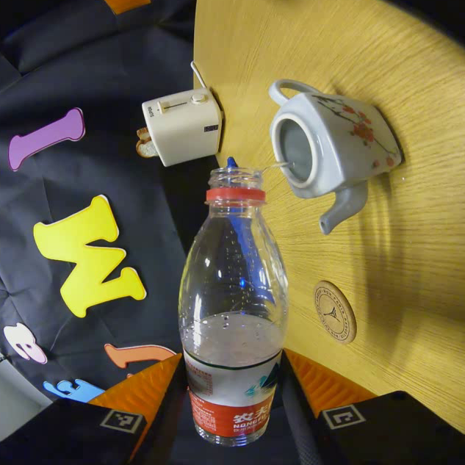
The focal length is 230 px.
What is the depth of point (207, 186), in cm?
60.8
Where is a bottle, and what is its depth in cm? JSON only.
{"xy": [233, 281], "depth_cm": 10.0}
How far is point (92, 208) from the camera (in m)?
0.570
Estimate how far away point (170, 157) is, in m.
0.469
